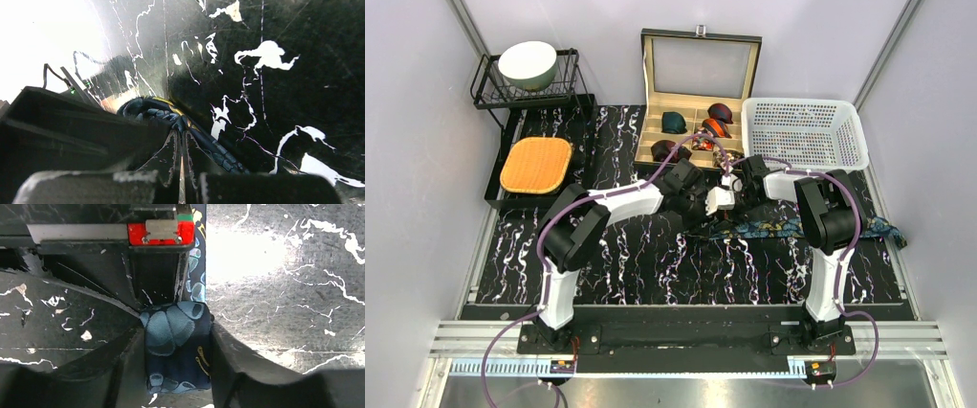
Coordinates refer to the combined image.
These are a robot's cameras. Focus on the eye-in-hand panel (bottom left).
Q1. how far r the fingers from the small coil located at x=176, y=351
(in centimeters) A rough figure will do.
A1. 3cm

